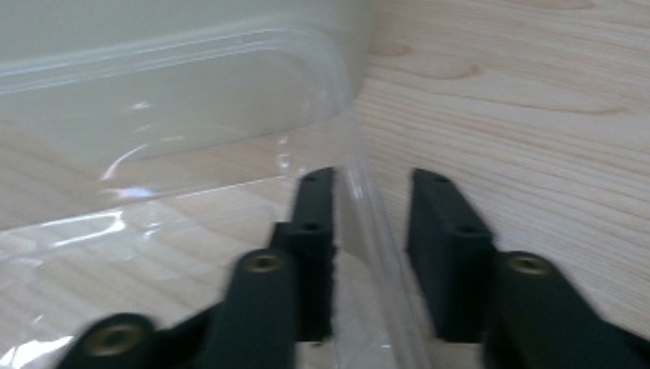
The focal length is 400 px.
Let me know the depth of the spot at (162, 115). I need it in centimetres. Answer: Approximately 17.3 centimetres.
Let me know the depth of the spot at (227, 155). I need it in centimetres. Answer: Approximately 16.8 centimetres.
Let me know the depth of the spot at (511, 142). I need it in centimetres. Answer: Approximately 16.4 centimetres.
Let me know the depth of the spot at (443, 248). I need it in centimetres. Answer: Approximately 7.8 centimetres.
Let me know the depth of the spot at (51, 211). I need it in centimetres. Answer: Approximately 15.9 centimetres.
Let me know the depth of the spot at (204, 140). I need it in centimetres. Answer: Approximately 17.2 centimetres.
